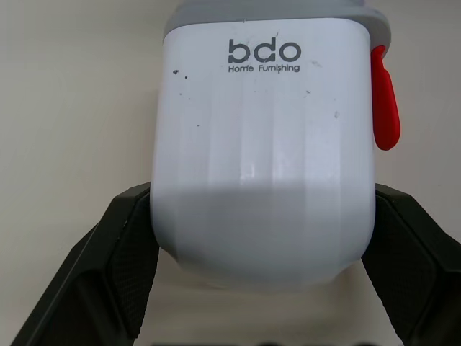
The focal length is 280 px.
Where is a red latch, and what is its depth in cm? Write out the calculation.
Pixel: (385, 101)
Endpoints: (381, 45), (388, 150)
Span in the image = sqrt((388 - 381)**2 + (150 - 45)**2) = 105 px
Actual span ~ 3.2 cm
Depth = focal length * actual span / span in the image = 280 * 3.2 / 105 = 8.5 cm
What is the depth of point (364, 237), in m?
0.071
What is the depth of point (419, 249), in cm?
6.1
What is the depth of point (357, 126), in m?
0.074
